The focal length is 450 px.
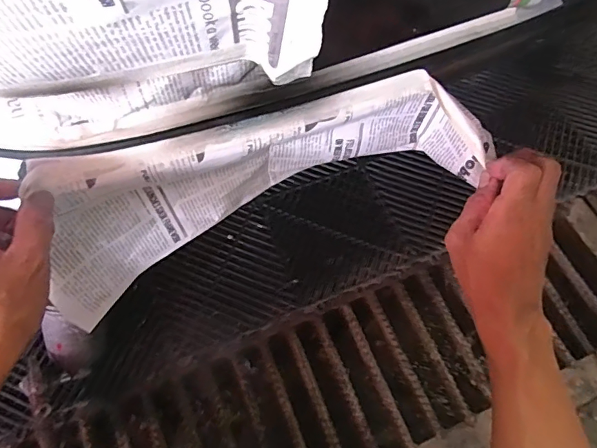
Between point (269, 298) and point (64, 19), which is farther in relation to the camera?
point (269, 298)

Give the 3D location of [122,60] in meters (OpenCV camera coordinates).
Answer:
(-0.106, -0.098, 0.269)

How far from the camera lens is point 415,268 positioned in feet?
2.387

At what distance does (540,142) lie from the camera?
0.838m

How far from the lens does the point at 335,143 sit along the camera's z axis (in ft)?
1.543

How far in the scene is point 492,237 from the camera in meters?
0.369

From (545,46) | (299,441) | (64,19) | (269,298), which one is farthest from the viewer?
(545,46)

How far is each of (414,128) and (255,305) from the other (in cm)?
36.0

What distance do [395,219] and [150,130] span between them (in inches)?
18.64

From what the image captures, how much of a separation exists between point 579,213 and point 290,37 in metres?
0.712

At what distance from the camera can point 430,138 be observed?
18.57 inches

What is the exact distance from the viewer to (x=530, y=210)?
1.206 feet

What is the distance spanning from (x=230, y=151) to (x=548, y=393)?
0.316 meters

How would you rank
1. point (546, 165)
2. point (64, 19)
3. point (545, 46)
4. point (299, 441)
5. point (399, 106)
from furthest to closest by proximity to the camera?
point (545, 46), point (299, 441), point (399, 106), point (546, 165), point (64, 19)

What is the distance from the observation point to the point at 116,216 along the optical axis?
16.78 inches

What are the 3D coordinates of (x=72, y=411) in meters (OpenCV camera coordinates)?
(-0.316, 0.262, 0.627)

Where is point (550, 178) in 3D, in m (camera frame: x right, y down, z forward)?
(0.208, -0.038, 0.371)

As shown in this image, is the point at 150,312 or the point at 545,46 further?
the point at 545,46

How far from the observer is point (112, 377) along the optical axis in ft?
2.111

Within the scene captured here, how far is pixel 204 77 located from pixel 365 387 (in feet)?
1.954

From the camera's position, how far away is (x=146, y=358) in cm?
65.5

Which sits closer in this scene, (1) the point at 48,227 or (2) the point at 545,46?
(1) the point at 48,227

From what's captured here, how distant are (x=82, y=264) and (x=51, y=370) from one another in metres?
0.312
